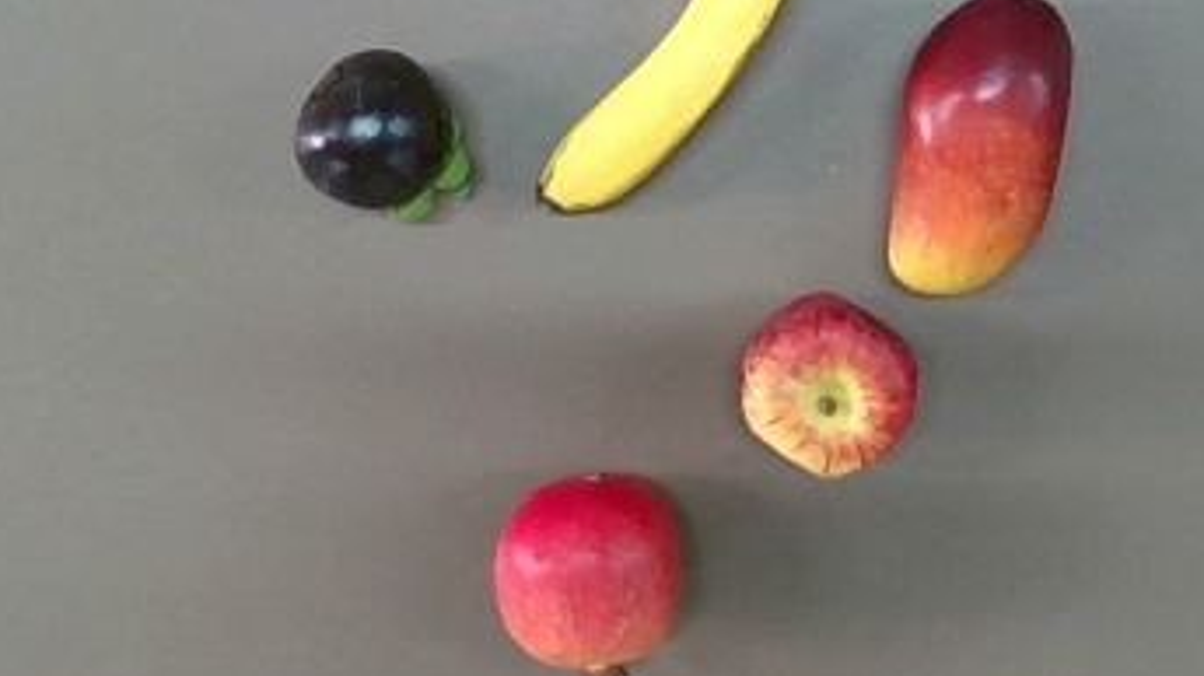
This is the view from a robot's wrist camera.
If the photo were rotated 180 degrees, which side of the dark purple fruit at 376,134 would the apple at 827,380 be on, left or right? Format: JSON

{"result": "left"}

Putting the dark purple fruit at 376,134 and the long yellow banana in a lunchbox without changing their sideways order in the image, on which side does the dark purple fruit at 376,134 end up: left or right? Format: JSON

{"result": "left"}

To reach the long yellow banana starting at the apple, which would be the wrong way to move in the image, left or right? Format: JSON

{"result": "right"}

